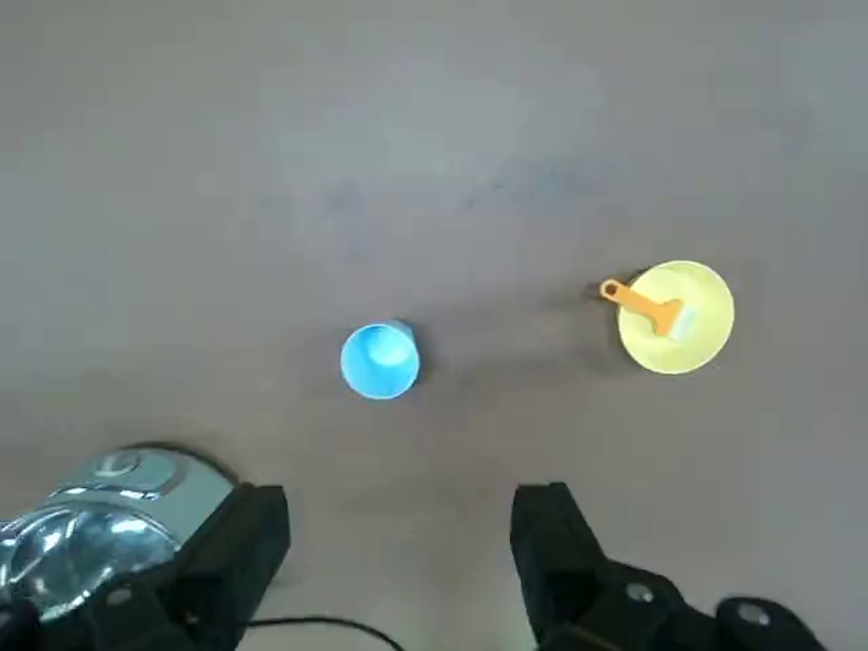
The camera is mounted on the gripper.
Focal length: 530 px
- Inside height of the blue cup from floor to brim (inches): 3
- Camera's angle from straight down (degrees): 11
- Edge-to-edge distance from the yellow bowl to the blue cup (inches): 9
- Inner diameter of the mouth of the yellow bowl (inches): 4
